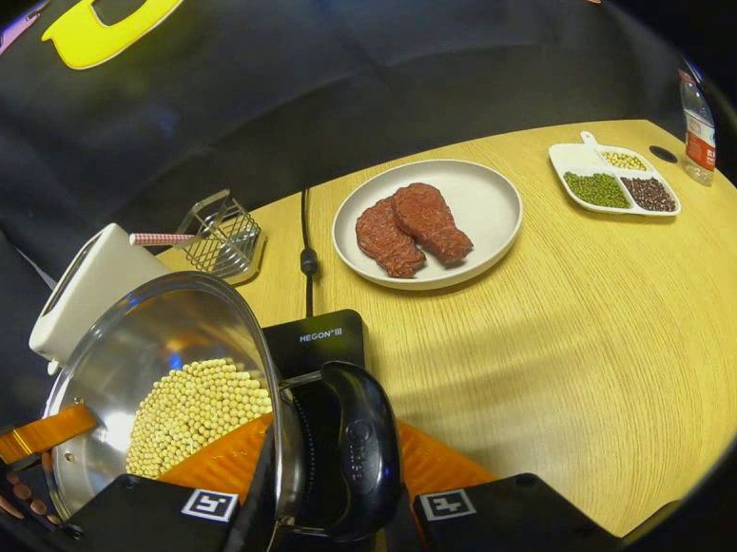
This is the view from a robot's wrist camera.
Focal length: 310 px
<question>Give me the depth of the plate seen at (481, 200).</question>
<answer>33.3 cm</answer>
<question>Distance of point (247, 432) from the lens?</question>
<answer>10.3 cm</answer>
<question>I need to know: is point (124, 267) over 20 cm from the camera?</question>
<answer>yes</answer>
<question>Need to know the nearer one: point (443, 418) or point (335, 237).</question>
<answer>point (443, 418)</answer>
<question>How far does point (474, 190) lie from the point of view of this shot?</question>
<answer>34.8 cm</answer>
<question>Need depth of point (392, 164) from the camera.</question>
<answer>48.4 cm</answer>
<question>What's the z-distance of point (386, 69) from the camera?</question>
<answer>36.9 cm</answer>
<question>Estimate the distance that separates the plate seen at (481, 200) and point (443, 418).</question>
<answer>26.6 cm</answer>
